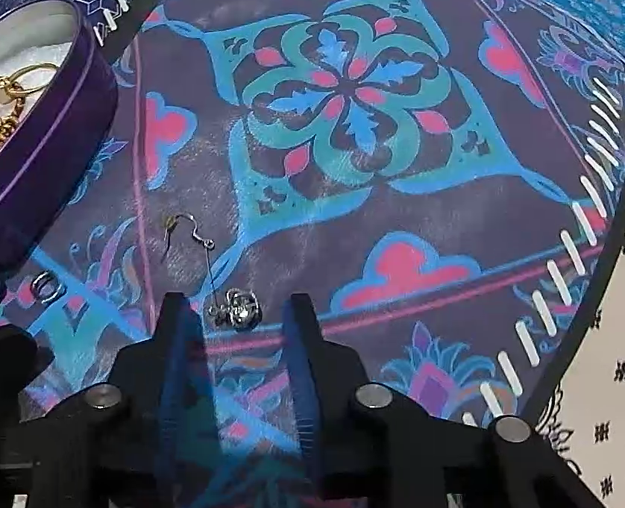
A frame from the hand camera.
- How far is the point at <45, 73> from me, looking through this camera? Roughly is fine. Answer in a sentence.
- The z-distance from the camera to the point at <45, 73> is 5 inches.
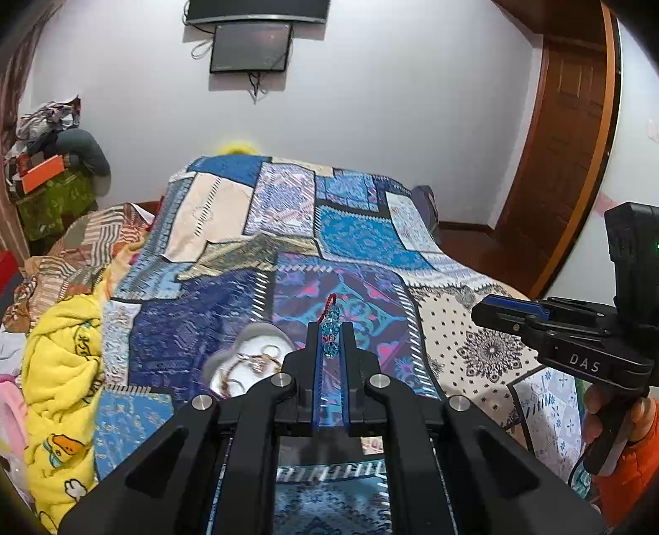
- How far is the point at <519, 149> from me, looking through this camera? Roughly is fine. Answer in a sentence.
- The z-distance from the camera to the point at <519, 149> is 60 inches.
